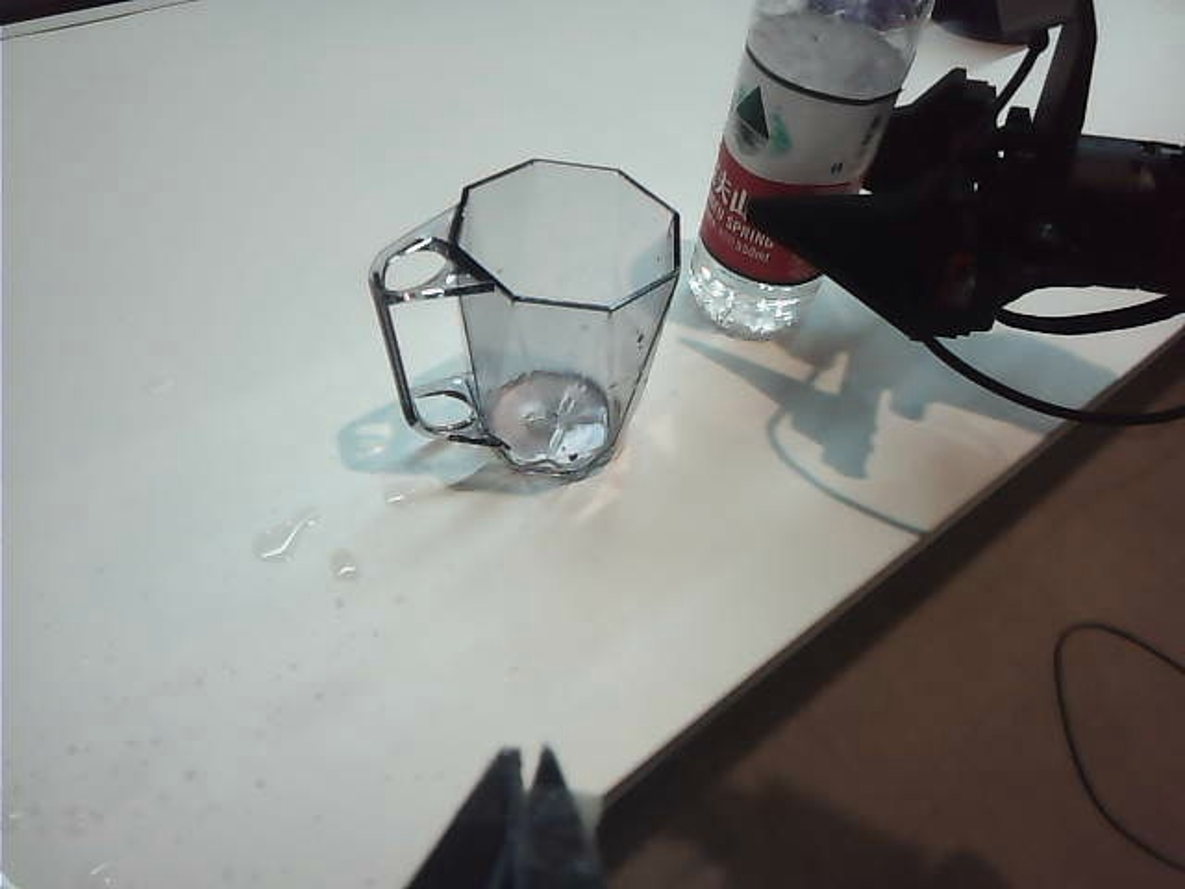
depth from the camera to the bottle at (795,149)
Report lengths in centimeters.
The camera is 32.6 cm from the bottle at (795,149).

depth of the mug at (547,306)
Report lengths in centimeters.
The camera is 26.2 cm from the mug at (547,306).

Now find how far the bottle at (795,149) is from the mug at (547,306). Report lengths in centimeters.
I get 13.2 cm.

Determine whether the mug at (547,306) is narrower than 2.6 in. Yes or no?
No

